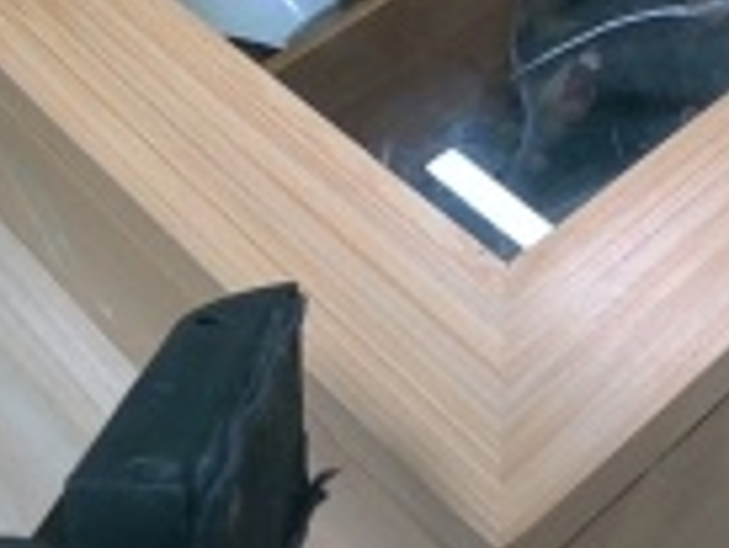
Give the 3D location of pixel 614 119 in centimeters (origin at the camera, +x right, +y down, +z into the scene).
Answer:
(4.1, -2.5, 18.7)

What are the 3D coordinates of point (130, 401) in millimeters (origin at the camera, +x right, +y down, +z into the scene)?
(-16, 9, 80)

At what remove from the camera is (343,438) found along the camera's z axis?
0.409 ft

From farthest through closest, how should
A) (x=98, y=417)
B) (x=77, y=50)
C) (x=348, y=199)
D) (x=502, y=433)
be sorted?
(x=98, y=417) > (x=77, y=50) > (x=348, y=199) > (x=502, y=433)

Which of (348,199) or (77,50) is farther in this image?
(77,50)

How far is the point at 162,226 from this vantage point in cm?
13.4

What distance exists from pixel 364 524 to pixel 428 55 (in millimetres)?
80

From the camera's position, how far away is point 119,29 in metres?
0.156

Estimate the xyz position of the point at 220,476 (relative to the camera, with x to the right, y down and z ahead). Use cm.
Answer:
(-0.9, 1.3, 7.3)

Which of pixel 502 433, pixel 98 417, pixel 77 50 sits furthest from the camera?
pixel 98 417

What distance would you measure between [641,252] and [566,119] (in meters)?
0.071

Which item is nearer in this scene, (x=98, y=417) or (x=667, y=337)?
(x=667, y=337)

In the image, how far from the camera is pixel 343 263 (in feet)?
0.415

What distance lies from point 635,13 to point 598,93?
14mm

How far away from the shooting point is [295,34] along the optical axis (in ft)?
0.698

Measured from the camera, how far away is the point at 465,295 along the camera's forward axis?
12.2 centimetres

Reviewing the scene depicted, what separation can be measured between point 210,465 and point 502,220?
11.4cm

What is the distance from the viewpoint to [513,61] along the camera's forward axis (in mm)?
195

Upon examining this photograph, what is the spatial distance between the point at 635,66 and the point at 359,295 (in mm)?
83

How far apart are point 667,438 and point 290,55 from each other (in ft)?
0.268

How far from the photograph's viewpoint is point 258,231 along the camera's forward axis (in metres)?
0.131

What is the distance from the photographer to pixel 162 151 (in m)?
0.141
